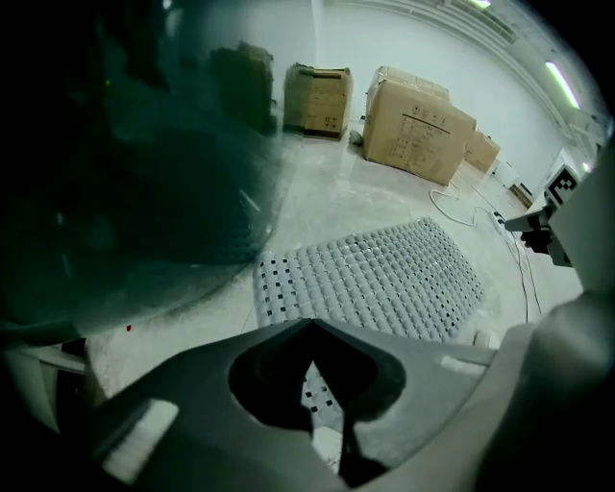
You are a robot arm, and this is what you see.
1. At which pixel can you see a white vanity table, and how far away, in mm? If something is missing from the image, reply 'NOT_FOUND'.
NOT_FOUND
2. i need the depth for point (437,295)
The camera is 291 mm from point (437,295).
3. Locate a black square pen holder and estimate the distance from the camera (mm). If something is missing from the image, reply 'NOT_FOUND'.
NOT_FOUND
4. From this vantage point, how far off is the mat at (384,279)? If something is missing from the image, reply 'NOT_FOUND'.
It's about 318 mm away.
